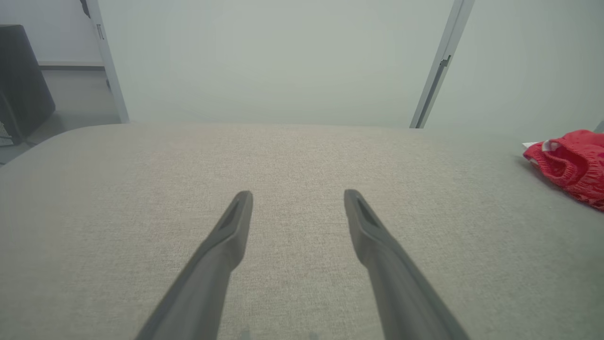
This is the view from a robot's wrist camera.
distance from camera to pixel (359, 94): 0.732 m
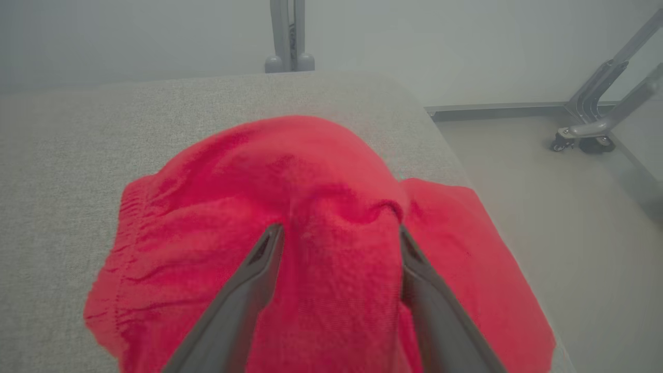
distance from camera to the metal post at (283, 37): 0.518 m
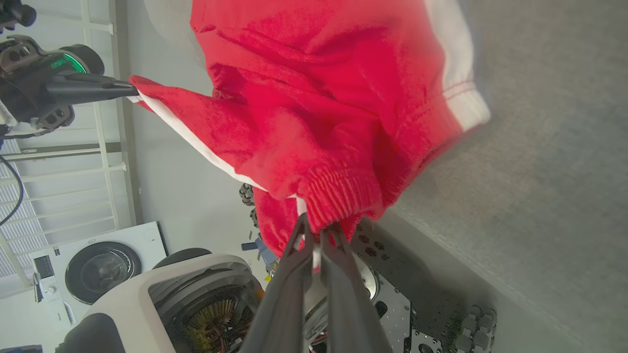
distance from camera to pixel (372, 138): 0.123 m
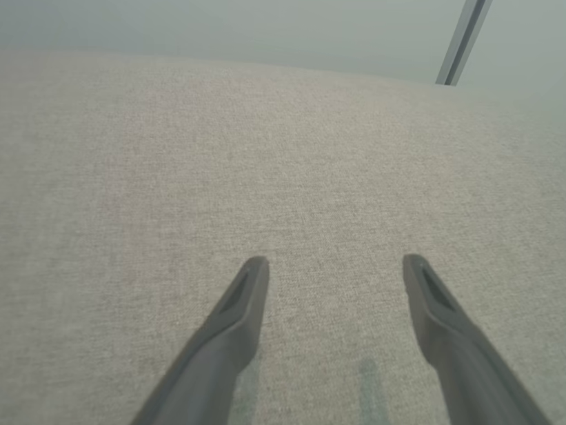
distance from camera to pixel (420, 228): 0.183 m
